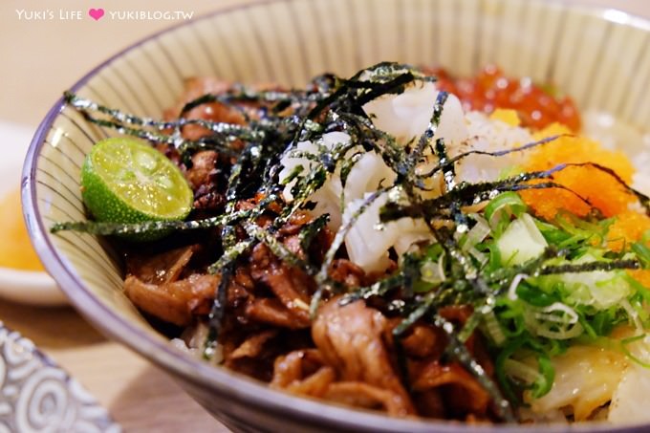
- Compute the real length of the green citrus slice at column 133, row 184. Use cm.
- Approx. 3.3 centimetres.
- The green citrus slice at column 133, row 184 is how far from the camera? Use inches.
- Approx. 10.6 inches.
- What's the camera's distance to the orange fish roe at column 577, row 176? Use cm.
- Approx. 28.4 centimetres.
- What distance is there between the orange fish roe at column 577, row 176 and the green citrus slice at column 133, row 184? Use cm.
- Approx. 13.0 centimetres.
